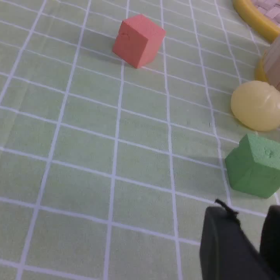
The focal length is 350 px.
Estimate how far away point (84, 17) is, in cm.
39.5
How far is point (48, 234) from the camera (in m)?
0.207
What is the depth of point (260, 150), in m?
0.273
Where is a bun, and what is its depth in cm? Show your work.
Pixel: (258, 105)
Edges: (243, 125), (273, 87)
Apparent size = √((273 − 243)² + (125 − 87)²) = 48 px
True size ≈ 4.7 cm
Depth = focal length × true size / apparent size = 350 × 4.7 / 48 = 34.3 cm
